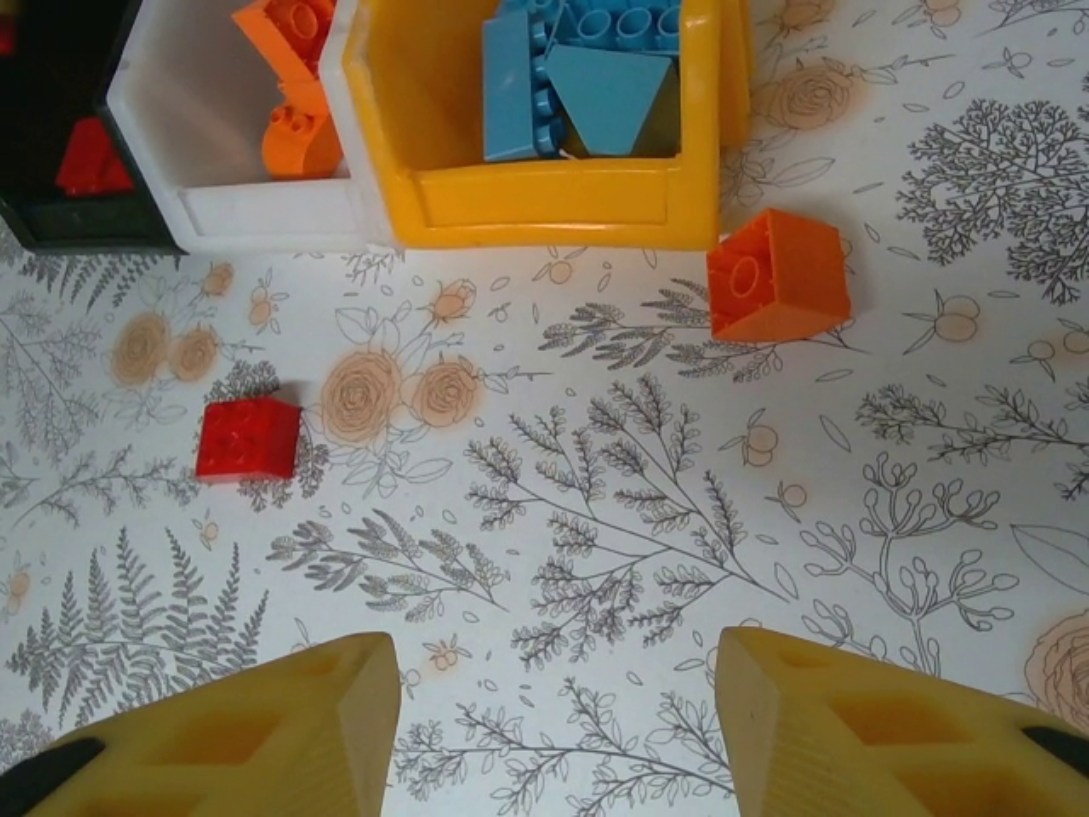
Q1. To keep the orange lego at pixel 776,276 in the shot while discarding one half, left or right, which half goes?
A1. left

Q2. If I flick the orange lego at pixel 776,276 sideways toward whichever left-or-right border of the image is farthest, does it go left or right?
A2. left

